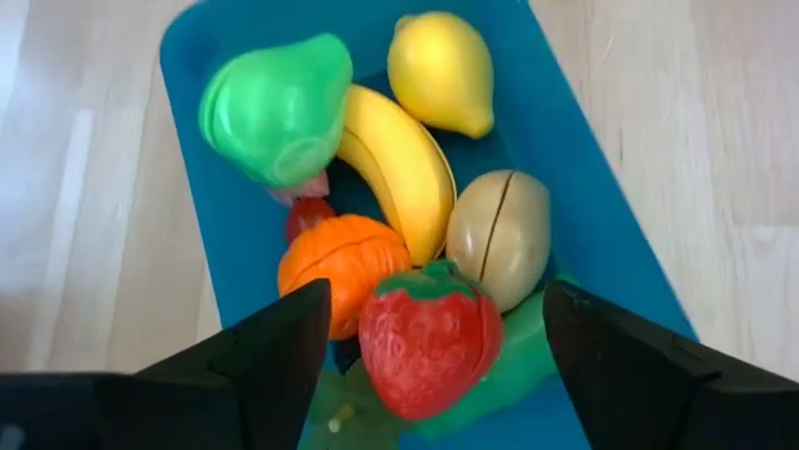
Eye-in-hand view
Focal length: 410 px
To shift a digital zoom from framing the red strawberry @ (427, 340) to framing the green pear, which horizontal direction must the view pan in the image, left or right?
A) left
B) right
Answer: A) left
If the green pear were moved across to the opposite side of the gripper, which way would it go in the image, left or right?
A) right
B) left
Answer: A) right
